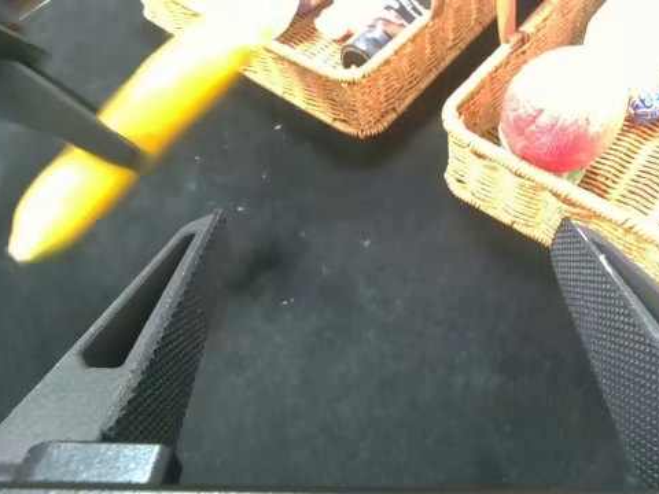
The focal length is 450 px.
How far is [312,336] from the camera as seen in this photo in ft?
1.017

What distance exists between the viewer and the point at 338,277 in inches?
12.87

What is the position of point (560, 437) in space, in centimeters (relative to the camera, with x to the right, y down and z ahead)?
(13.0, 10.7, 24.1)

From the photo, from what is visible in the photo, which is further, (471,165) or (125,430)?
(471,165)

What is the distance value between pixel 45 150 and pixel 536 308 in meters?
0.496

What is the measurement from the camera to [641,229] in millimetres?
220

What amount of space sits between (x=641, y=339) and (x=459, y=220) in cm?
24.6

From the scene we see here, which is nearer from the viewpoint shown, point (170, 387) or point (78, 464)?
point (78, 464)

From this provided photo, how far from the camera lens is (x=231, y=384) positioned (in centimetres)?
30.8

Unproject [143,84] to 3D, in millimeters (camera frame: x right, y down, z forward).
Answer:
(-105, -92, 259)

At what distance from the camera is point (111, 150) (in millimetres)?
247

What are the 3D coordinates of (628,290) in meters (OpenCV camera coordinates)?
(0.064, 0.009, 0.091)

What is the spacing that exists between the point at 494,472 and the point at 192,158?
35.7cm

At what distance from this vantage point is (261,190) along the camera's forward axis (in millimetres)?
388

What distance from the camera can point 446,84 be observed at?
0.392m

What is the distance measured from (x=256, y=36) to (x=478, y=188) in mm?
174

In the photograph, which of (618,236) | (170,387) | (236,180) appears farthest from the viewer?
(236,180)

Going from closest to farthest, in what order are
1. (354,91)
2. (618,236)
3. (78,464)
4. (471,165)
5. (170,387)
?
1. (78,464)
2. (170,387)
3. (618,236)
4. (471,165)
5. (354,91)

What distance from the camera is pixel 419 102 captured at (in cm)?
39.0

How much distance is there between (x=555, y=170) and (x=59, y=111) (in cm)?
26.6

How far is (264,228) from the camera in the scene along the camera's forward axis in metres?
0.367

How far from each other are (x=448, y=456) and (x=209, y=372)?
16.9cm

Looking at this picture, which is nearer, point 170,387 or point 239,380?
point 170,387
